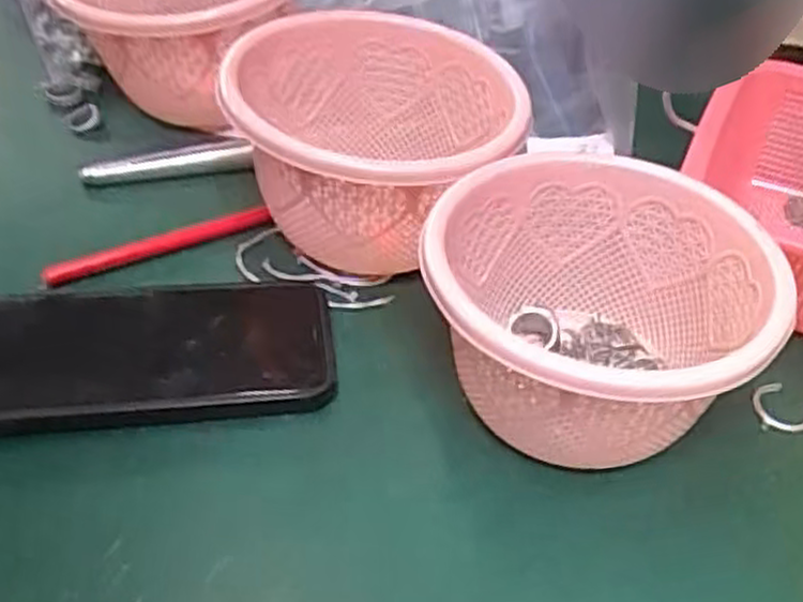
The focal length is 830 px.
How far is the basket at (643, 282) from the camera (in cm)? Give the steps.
Edges: (425, 287), (796, 287)
True size: about 16.3 cm
Apparent size = 796 - 425 = 371 px
Depth = focal length * true size / apparent size = 830 * 16.3 / 371 = 36.5 cm
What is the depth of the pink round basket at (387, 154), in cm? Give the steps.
Edges: (223, 111), (532, 111)
True size: about 16.1 cm
Apparent size = 532 - 223 = 309 px
Depth = focal length * true size / apparent size = 830 * 16.1 / 309 = 43.2 cm
